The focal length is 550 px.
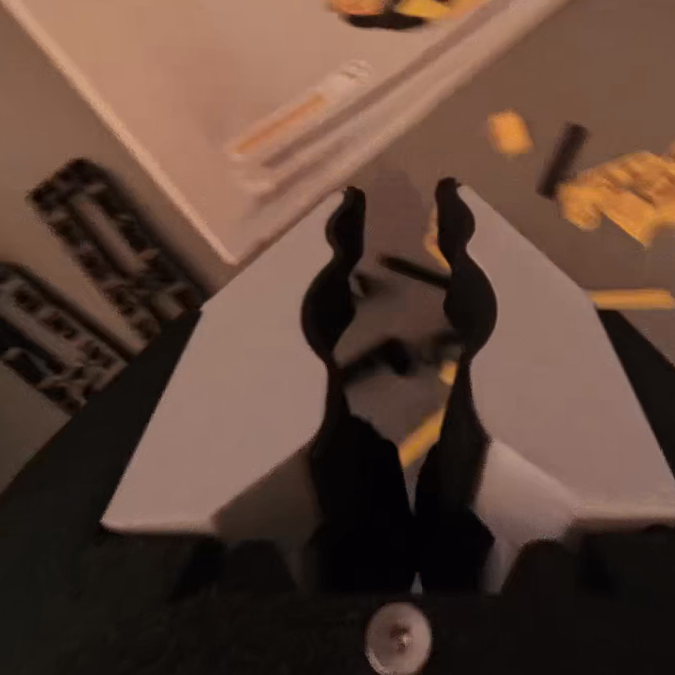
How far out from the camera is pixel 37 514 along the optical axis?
73 mm

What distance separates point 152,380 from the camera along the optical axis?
0.288ft

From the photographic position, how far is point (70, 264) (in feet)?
0.685

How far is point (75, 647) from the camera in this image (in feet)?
0.201

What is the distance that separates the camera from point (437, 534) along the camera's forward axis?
191 millimetres

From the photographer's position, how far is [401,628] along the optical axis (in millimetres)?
57

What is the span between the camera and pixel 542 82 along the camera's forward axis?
193mm

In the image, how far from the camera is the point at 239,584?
0.064 meters

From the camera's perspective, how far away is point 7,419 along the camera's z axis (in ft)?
0.685
